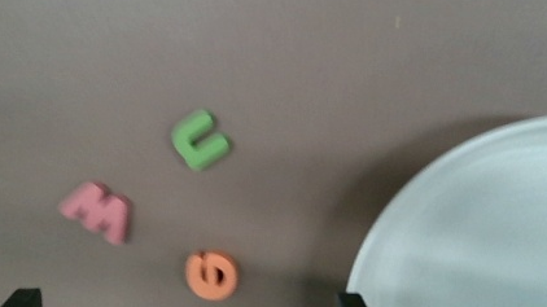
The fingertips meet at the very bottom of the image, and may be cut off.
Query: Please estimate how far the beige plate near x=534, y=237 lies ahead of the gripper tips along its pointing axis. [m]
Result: The beige plate near x=534, y=237: 0.077 meters.
